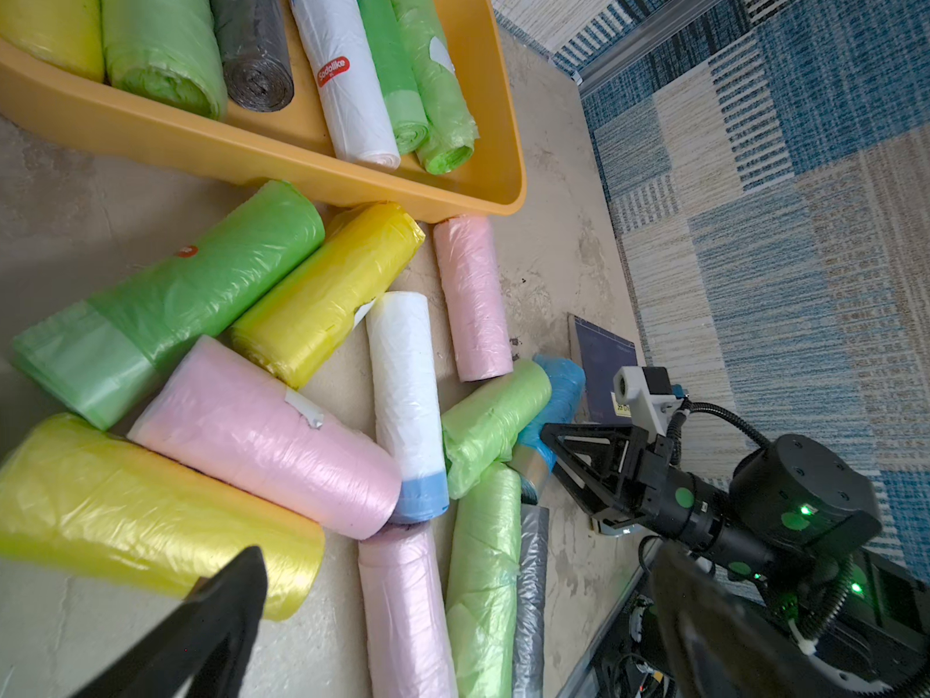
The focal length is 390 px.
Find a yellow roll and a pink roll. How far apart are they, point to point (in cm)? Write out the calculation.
Yellow roll: at (86, 505), depth ≈ 14.1 cm
Pink roll: at (226, 420), depth ≈ 17.5 cm
Offset in the image plane ≈ 3.8 cm
Depth offset = 17.5 - 14.1 = 3.4 cm
Distance = sqrt(offset in the image plane^2 + depth offset^2) = sqrt(3.8^2 + 3.4^2) = 5.1 cm
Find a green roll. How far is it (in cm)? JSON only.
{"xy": [102, 352], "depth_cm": 15.7}
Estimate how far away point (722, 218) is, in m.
0.617
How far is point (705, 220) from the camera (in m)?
0.632
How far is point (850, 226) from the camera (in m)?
0.521
